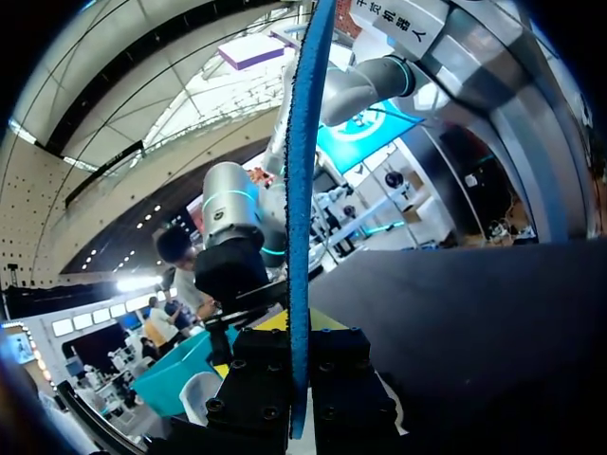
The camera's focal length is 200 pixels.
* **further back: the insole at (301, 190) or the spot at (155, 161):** The spot at (155, 161)
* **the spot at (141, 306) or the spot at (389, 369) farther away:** The spot at (141, 306)
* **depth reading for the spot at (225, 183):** 1 foot
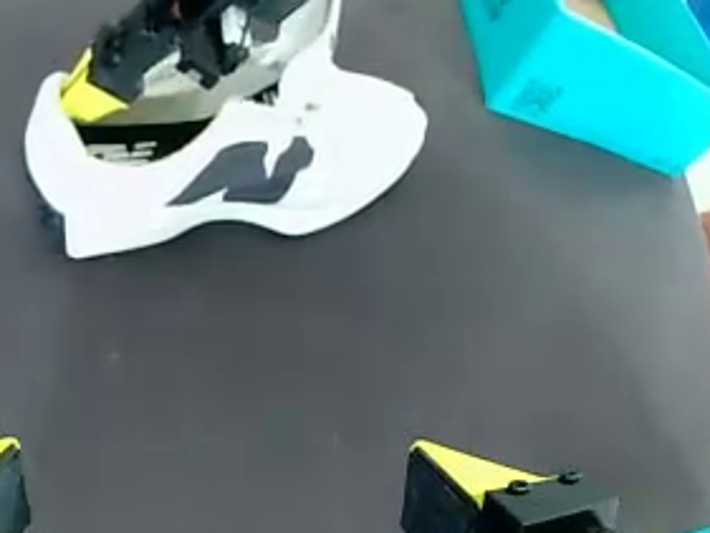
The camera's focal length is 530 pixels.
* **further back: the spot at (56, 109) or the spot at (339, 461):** The spot at (339, 461)
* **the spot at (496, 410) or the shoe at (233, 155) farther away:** The spot at (496, 410)
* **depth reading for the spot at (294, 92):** 1 foot
